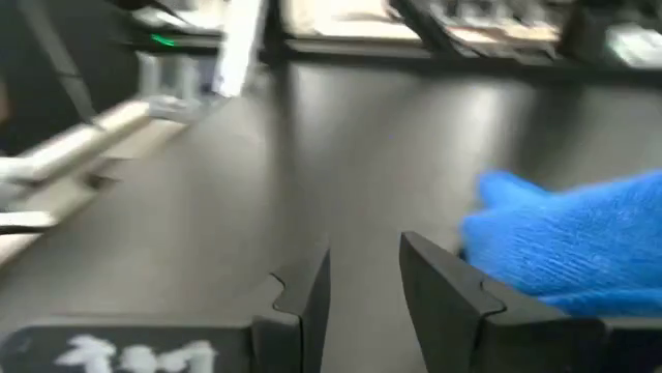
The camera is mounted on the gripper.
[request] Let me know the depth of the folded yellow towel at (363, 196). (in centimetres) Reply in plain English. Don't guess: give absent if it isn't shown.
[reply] absent
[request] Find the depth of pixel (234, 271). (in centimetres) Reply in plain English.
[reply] The camera sees pixel (234, 271) at a depth of 18.8 cm.
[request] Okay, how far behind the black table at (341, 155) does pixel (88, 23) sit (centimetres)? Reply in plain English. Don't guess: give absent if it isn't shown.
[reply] The extra depth of pixel (88, 23) over the black table at (341, 155) is 157.9 cm.
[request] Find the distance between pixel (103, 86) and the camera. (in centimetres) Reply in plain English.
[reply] From the viewpoint of this photo, pixel (103, 86) is 200.7 cm away.
